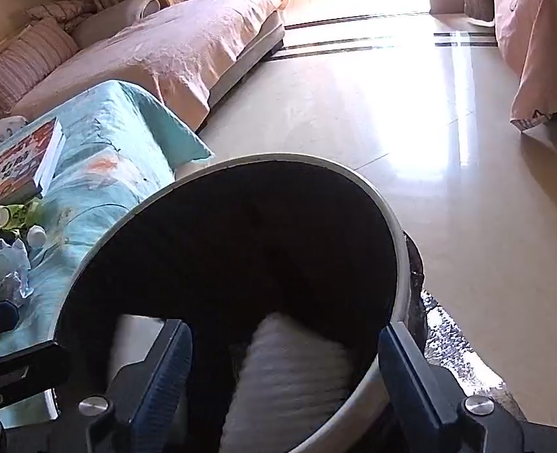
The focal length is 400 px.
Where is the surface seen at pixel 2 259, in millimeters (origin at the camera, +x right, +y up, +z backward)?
(-218, -26, -261)

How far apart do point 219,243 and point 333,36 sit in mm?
1908

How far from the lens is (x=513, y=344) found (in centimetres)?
56.9

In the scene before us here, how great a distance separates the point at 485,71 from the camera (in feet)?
4.023

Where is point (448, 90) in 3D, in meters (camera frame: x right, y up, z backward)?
(0.572, 0.456, -1.204)

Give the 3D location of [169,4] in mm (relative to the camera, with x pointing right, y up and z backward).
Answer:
(-676, 1373, -2139)

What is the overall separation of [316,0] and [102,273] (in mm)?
2878

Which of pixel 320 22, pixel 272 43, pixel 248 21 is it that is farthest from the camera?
pixel 320 22

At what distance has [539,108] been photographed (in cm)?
79.2

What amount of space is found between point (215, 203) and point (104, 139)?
0.274 metres

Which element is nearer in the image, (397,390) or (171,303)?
(397,390)

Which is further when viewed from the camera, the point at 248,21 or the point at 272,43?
the point at 272,43

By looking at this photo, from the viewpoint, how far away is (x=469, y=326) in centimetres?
62.6

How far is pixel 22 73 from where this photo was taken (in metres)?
1.813

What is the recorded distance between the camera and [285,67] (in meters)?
1.721

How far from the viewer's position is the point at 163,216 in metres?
0.265

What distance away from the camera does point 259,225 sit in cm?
27.6

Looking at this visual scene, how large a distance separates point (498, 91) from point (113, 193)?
121.5 centimetres

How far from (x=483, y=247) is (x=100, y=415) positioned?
799mm

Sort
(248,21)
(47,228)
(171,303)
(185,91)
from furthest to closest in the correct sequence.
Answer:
1. (248,21)
2. (185,91)
3. (47,228)
4. (171,303)

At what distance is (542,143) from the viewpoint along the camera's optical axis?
0.875 metres

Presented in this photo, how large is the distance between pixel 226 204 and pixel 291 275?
0.074 meters

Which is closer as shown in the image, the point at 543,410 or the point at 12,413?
the point at 12,413
